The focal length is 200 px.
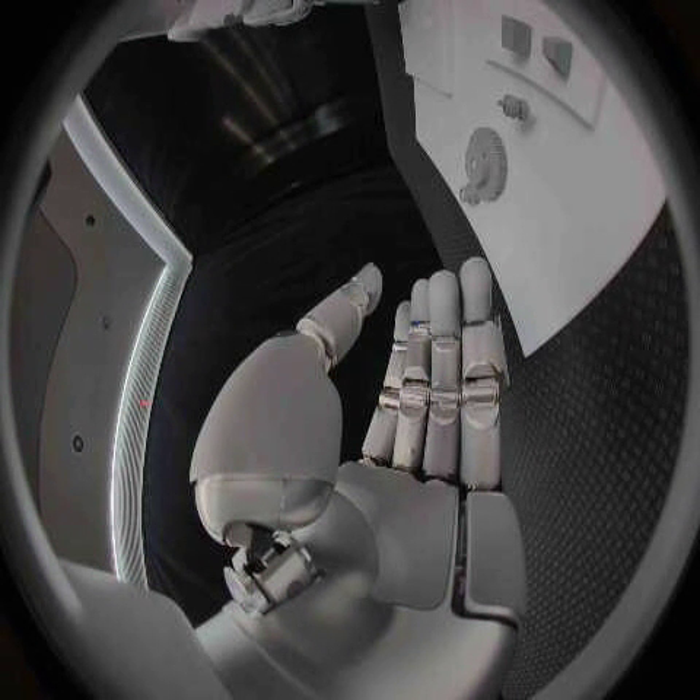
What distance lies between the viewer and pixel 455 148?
0.182 metres

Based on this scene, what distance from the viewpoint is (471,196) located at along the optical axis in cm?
17.0

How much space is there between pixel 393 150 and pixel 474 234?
0.464 meters

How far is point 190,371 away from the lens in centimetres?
98.1

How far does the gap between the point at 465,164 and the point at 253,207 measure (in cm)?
158.3

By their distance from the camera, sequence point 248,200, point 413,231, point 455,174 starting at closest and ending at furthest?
point 455,174 < point 413,231 < point 248,200

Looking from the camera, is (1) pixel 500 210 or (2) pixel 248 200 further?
(2) pixel 248 200

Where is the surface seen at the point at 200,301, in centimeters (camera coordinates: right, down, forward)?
(-111.1, -28.1, 115.0)

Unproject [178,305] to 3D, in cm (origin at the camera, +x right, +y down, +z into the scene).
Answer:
(-140.6, -28.3, 118.5)

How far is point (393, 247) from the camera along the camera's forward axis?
0.911 metres

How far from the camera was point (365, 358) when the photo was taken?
0.682m

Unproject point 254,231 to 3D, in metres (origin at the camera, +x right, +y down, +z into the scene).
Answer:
(-0.726, -0.697, 1.231)

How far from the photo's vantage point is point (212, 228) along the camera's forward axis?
125.3 centimetres

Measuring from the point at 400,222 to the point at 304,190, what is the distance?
0.765 m

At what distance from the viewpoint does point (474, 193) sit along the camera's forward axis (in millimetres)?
163

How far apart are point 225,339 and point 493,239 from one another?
1.196 metres

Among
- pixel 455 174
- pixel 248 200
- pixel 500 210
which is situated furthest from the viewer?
pixel 248 200

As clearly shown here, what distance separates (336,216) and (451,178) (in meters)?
0.968

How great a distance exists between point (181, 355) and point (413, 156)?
1.543 m

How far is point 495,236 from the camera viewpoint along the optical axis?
0.168m

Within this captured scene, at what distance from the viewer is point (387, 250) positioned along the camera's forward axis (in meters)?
0.911

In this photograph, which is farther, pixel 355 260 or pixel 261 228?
pixel 261 228
